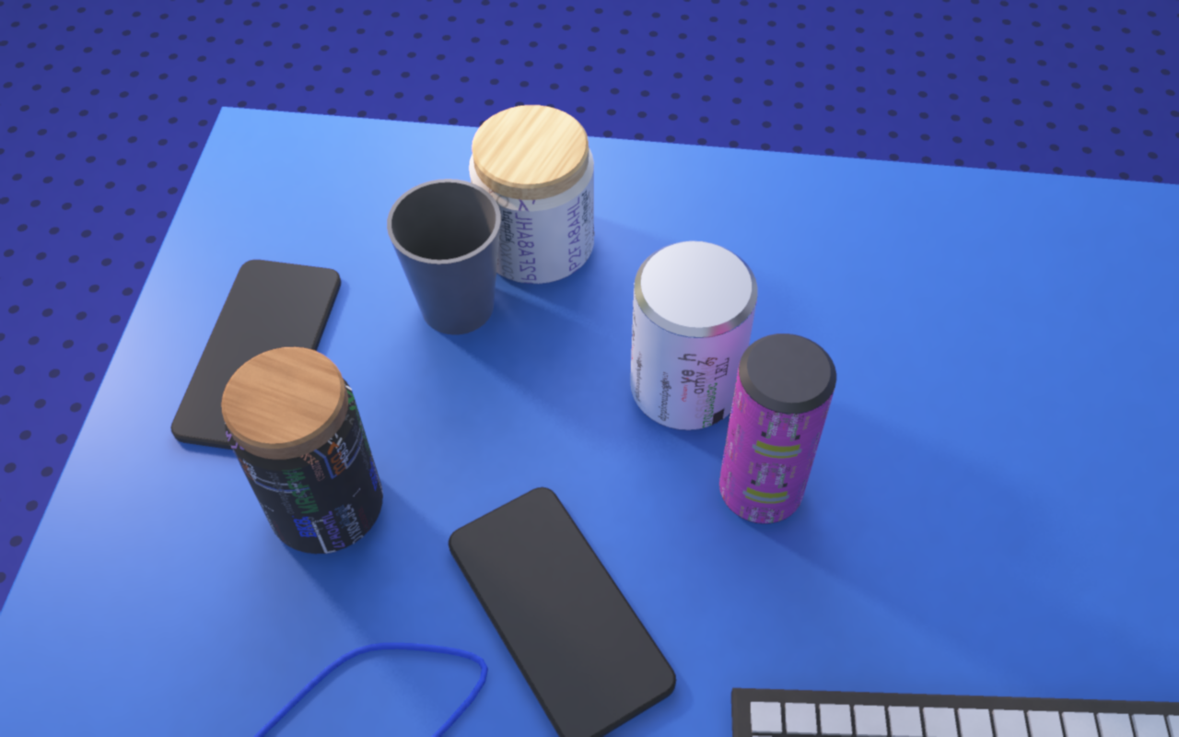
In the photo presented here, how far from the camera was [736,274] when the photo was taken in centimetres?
70.2

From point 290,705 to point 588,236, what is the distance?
14.52 inches

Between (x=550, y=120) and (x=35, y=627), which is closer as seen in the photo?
(x=35, y=627)

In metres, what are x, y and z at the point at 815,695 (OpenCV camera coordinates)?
(0.126, 0.182, 0.652)

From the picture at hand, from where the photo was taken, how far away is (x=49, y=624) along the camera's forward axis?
69.4 centimetres

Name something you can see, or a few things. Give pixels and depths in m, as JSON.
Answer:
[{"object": "cup", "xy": [447, 235], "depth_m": 0.809}]

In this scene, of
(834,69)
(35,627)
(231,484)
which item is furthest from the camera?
(834,69)

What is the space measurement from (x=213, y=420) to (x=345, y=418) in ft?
0.54

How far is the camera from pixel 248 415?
626 millimetres

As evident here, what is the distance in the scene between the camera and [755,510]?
0.71 m

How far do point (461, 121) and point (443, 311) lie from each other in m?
1.18

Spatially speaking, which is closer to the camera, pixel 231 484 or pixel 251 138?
pixel 231 484

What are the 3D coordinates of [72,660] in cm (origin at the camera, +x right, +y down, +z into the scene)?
(-30.1, 17.0, 68.1)

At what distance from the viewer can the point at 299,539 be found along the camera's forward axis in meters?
0.70

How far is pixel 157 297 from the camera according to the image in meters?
0.84

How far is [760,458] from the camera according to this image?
0.66 m

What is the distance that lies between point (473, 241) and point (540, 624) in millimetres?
273

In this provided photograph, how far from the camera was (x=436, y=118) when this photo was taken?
6.269 feet
